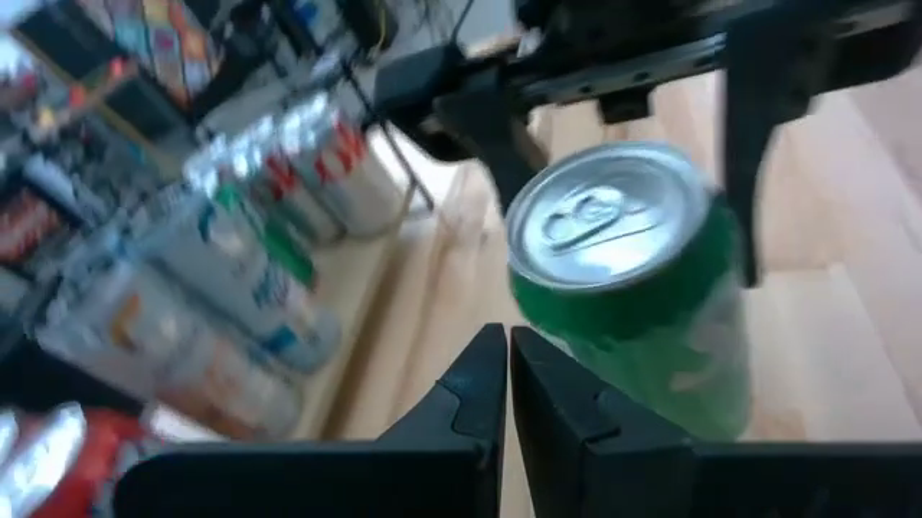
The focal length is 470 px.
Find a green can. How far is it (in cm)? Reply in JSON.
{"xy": [625, 274], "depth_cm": 10.9}
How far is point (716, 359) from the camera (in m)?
0.134
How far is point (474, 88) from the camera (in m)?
0.171
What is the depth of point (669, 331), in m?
0.118
